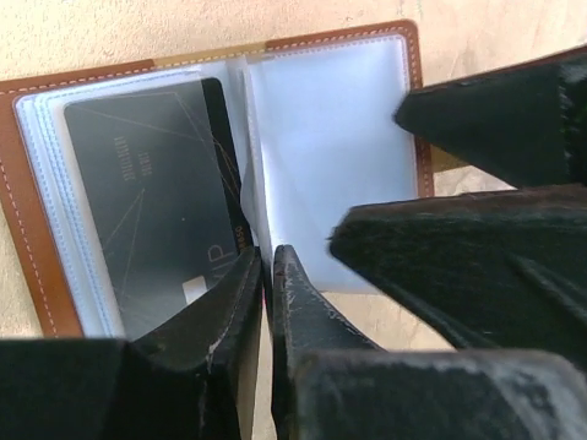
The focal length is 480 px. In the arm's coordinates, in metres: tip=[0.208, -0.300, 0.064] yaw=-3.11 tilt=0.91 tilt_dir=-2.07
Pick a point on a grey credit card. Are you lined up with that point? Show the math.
Grey credit card: pixel (155, 150)
Spot straight below the gripper: (269, 255)
Gap right in the image ≈ -0.020 m
Gap up in the image ≈ 0.032 m
Image right, in the arm's axes = (cos(yaw), sin(yaw)) = (cos(-3.11), sin(-3.11)) = (-1.000, -0.032)
Image up, in the arm's axes = (-sin(yaw), cos(yaw)) = (0.032, -1.000)
Move = gap right · image right + gap up · image up = -0.020 · (-1.000, -0.032) + 0.032 · (0.032, -1.000) = (0.021, -0.031) m
Target = tip + move = (0.208, -0.300) + (0.021, -0.031) = (0.229, -0.331) m
Length of the move = √(0.021² + (-0.031)²) = 0.037 m
Lined up (within 0.02 m)? 0.037 ≥ 0.02, so no
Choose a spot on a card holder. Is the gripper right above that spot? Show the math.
Card holder: pixel (320, 150)
Spot straight below the gripper: (269, 255)
Gap right in the image ≈ 0.034 m
Gap up in the image ≈ 0.031 m
Image right, in the arm's axes = (cos(yaw), sin(yaw)) = (cos(-3.11), sin(-3.11)) = (-1.000, -0.032)
Image up, in the arm's axes = (-sin(yaw), cos(yaw)) = (0.032, -1.000)
Move = gap right · image right + gap up · image up = 0.034 · (-1.000, -0.032) + 0.031 · (0.032, -1.000) = (-0.033, -0.032) m
Target = tip + move = (0.208, -0.300) + (-0.033, -0.032) = (0.175, -0.332) m
Length of the move = √((-0.033)² + (-0.032)²) = 0.046 m
Lined up (within 0.02 m)? 0.046 ≥ 0.02, so no
